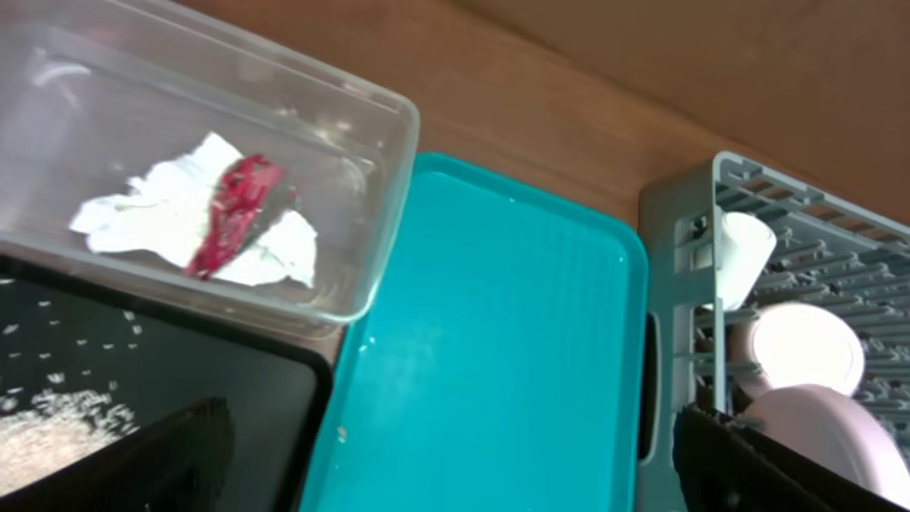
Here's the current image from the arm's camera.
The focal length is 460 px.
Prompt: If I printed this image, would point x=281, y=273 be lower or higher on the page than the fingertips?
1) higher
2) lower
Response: 1

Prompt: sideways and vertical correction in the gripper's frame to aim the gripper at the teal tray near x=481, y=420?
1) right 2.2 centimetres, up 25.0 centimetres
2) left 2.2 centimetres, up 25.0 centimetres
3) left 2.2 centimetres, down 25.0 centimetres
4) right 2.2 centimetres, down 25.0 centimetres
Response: 4

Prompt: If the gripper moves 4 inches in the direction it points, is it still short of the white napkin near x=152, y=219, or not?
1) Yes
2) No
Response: 1

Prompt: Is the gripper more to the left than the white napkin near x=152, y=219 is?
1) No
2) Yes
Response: 1

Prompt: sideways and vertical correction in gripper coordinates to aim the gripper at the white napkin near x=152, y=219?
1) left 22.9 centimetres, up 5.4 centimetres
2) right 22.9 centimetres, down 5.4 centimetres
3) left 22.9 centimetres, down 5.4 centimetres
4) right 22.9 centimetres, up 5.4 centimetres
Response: 3

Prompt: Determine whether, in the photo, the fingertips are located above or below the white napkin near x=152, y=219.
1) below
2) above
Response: 1

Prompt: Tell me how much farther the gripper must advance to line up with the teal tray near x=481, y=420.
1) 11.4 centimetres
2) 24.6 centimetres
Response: 2

